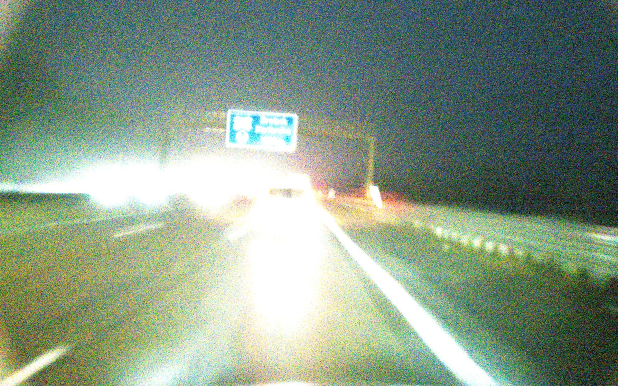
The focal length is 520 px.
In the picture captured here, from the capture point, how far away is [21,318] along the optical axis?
615cm

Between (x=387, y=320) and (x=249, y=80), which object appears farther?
(x=249, y=80)

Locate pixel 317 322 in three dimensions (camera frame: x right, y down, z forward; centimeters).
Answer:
(4, 157, 644)

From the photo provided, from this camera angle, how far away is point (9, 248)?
12.8 metres

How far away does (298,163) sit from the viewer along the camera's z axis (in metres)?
45.9

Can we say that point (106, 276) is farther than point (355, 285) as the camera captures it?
Yes

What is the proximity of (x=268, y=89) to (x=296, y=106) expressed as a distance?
2788 millimetres

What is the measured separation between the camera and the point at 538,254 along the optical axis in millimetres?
11863

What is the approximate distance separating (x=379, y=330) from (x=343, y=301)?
4.63ft

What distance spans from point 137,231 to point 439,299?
44.5 ft

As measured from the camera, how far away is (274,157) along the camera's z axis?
4599 centimetres

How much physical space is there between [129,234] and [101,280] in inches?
381

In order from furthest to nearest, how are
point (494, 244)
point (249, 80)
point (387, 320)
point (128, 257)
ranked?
point (249, 80) > point (494, 244) > point (128, 257) > point (387, 320)

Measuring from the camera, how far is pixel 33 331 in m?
5.67

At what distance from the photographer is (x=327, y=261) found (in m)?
11.3

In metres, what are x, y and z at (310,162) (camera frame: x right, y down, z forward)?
(-0.36, -2.33, 46.36)

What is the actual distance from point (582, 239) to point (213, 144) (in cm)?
3912

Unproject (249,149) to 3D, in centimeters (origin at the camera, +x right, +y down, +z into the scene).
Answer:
(-569, -338, 4588)

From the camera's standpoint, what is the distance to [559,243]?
32.6ft

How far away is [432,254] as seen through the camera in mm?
13109

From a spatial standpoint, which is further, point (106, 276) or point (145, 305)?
point (106, 276)

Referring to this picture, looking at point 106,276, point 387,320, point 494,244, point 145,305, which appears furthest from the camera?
point 494,244

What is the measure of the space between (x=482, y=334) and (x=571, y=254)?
15.1 ft
